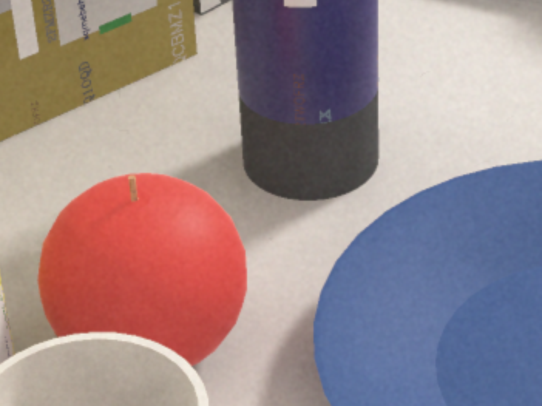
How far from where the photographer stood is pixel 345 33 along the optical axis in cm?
64.4

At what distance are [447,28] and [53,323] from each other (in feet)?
0.967

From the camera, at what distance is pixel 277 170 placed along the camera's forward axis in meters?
0.686

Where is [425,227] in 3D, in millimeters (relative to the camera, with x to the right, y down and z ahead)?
(62, 10, 646)

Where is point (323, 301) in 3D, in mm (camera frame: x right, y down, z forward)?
(20, 37, 606)

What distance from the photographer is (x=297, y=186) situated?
27.05 inches

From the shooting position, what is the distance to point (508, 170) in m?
0.666

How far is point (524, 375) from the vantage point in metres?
0.597

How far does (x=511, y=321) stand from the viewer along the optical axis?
62.0 centimetres

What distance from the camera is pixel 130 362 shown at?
51.6 cm

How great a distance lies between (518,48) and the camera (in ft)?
2.552

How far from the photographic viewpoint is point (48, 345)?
20.18 inches

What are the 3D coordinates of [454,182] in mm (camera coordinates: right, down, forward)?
(75, -8, 660)
